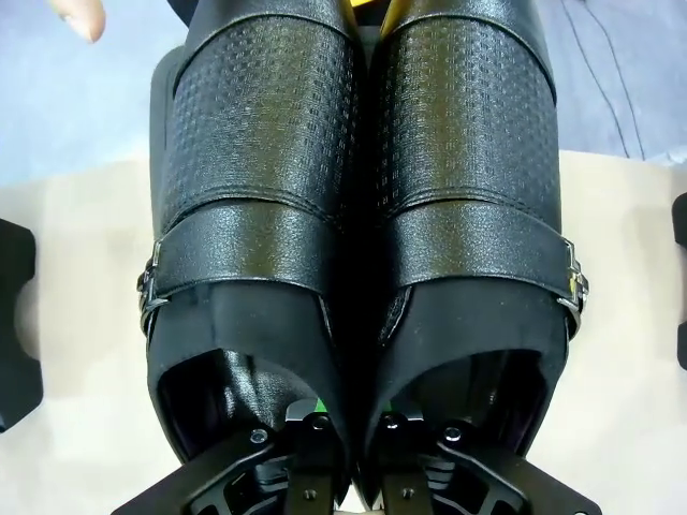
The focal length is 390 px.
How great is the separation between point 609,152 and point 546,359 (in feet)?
4.329

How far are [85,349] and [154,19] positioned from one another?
4.866 ft

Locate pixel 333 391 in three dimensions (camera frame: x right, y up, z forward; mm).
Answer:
(-3, -31, 91)

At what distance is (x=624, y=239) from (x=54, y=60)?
2.023 m

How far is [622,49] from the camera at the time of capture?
1.045 m

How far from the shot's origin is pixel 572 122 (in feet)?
3.454

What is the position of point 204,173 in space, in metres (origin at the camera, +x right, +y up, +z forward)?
(-0.038, 0.025, 0.098)

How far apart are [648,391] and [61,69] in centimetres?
202.7

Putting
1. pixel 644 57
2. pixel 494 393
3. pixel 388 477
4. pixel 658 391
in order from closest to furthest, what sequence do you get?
pixel 388 477
pixel 494 393
pixel 658 391
pixel 644 57

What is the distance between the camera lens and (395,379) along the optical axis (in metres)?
0.088

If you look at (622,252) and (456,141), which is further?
(622,252)

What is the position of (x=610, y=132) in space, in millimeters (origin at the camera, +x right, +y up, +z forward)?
(896, 447, 1041)

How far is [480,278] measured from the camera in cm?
8.6

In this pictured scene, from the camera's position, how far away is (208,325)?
8.5cm

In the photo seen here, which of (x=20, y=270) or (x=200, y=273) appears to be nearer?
(x=200, y=273)

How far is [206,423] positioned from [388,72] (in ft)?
0.414

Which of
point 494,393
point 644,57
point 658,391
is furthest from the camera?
point 644,57

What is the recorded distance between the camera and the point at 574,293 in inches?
3.58

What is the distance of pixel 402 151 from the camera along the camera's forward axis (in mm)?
103

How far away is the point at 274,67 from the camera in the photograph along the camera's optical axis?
10.2cm

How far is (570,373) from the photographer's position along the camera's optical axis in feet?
0.878

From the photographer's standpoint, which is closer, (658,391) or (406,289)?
(406,289)

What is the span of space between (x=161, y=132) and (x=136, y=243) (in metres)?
0.147
